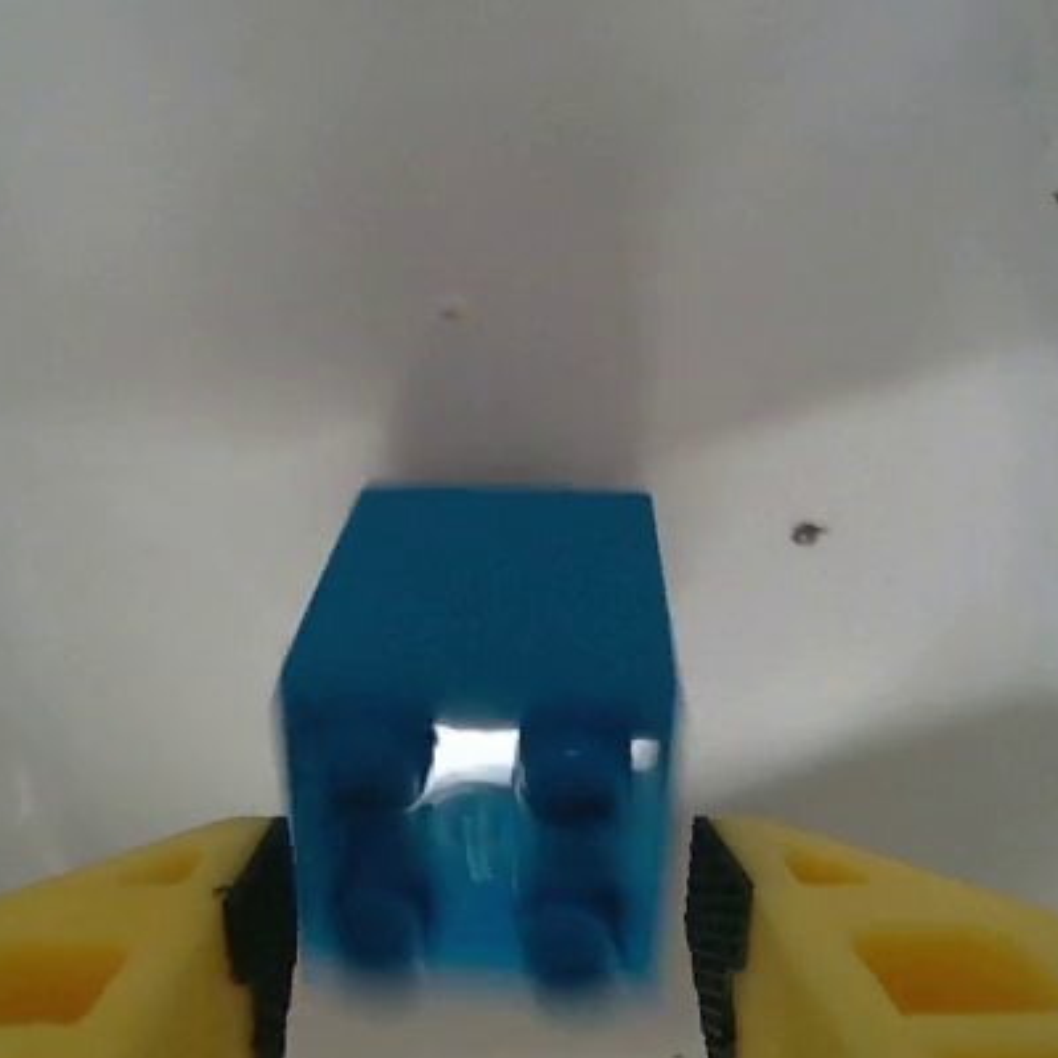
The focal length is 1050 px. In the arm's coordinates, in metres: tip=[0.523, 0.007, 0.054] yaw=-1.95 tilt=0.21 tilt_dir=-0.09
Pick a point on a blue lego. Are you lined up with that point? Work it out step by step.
Blue lego: pixel (483, 743)
Spot straight below the gripper: (495, 869)
Gap right in the picture ≈ -0.001 m
Gap up in the picture ≈ 0.017 m
Picture right, in the arm's axes = (cos(yaw), sin(yaw)) = (cos(-1.95), sin(-1.95)) = (-0.370, -0.929)
Picture up, in the arm's axes = (-sin(yaw), cos(yaw)) = (0.929, -0.370)
Move = gap right * picture right + gap up * picture up = -0.001 * (-0.370, -0.929) + 0.017 * (0.929, -0.370) = (0.016, -0.005) m
Target = tip + move = (0.523, 0.007) + (0.016, -0.005) = (0.539, 0.002) m
Distance to move = sqrt(0.016^2 + (-0.005)^2) = 0.017 m
Lined up (within 0.02 m)? 0.017 < 0.02, so yes
